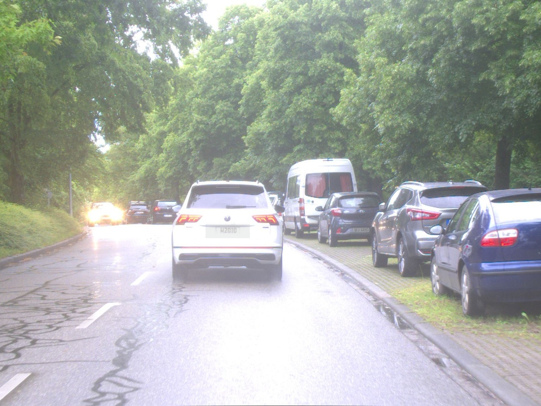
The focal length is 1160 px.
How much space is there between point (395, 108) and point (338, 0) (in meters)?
32.2

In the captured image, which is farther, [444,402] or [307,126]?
[307,126]

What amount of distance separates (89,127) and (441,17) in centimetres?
1845

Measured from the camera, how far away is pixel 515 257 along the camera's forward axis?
1240cm

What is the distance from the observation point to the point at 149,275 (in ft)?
66.9

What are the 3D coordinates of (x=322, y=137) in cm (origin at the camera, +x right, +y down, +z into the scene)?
(269, -341, 6032)

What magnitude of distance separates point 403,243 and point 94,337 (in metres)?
9.07

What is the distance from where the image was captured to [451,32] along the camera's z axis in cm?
2748

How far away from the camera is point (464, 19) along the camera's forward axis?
25920mm

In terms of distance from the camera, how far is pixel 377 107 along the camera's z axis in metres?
34.9

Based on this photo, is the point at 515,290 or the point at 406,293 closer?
the point at 515,290

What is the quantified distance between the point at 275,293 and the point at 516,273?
5.11 metres

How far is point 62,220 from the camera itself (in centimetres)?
3721

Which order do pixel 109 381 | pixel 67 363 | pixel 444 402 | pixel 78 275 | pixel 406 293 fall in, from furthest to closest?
1. pixel 78 275
2. pixel 406 293
3. pixel 67 363
4. pixel 109 381
5. pixel 444 402

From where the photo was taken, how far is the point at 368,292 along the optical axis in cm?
1674

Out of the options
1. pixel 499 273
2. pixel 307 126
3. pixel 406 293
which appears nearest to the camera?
pixel 499 273

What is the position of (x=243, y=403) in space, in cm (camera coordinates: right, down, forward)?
(-19, 139, 807)

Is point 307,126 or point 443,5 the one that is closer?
point 443,5

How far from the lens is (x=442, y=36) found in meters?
28.0

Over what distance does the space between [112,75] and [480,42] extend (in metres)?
18.7

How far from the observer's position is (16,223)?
29.7 metres

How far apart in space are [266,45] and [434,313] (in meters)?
60.7

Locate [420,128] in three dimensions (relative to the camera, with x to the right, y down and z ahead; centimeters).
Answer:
(370, -184, 2866)
